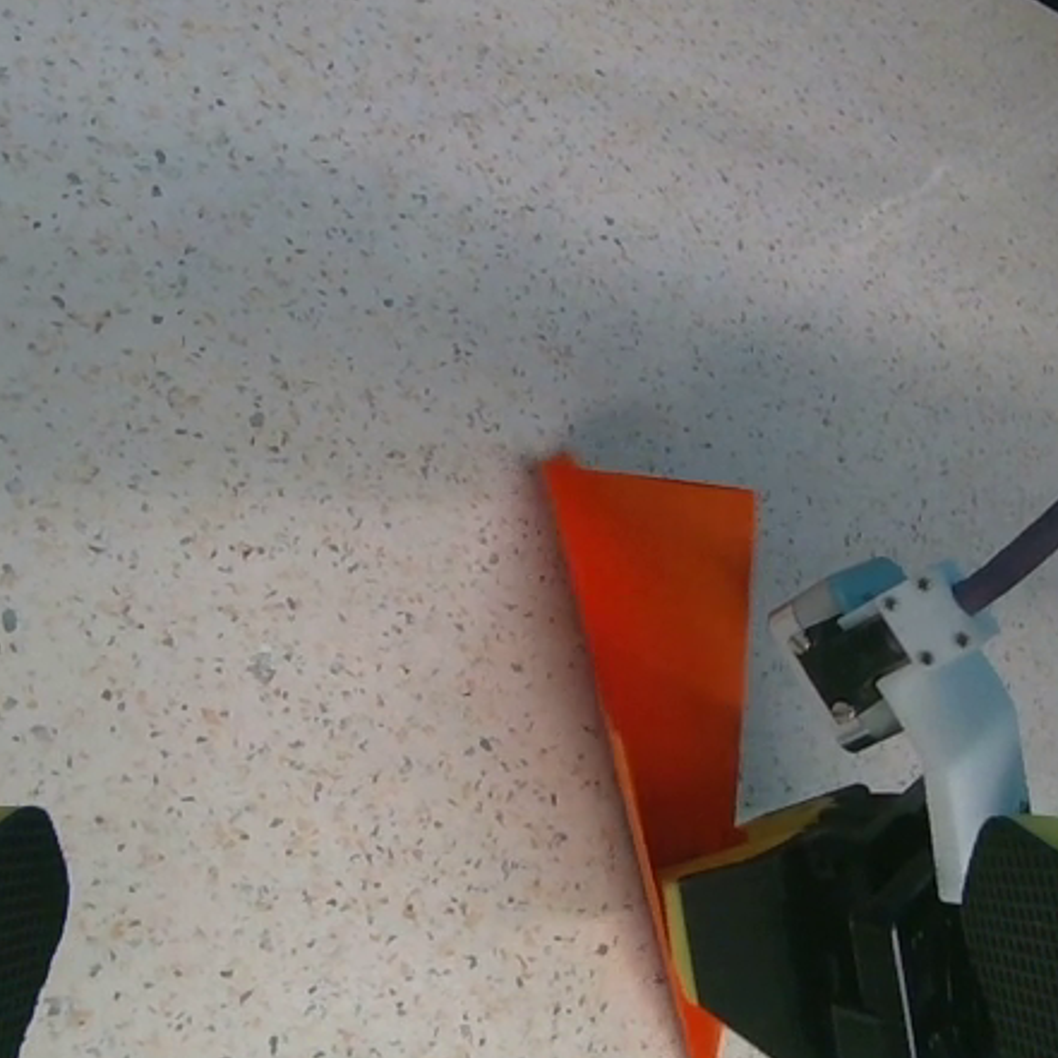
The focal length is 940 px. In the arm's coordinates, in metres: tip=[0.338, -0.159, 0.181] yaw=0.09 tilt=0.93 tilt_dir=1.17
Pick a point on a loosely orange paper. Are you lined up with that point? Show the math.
Loosely orange paper: at (656, 548)
Where the gripper would land if lowered vertically: (148, 832)
Gap right in the picture ~ 0.153 m
Gap up in the picture ~ 0.094 m
Picture right, in the arm's axes = (cos(yaw), sin(yaw)) = (cos(0.09), sin(0.09)) = (0.996, 0.090)
Picture up, in the arm's axes = (-sin(yaw), cos(yaw)) = (-0.090, 0.996)
Move = gap right * picture right + gap up * picture up = 0.153 * (0.996, 0.090) + 0.094 * (-0.090, 0.996) = (0.144, 0.107) m
Target = tip + move = (0.338, -0.159) + (0.144, 0.107) = (0.482, -0.052) m
Length of the move = sqrt(0.144**2 + 0.107**2) = 0.179 m
Lined up (within 0.02 m)? 0.179 >= 0.02, so no
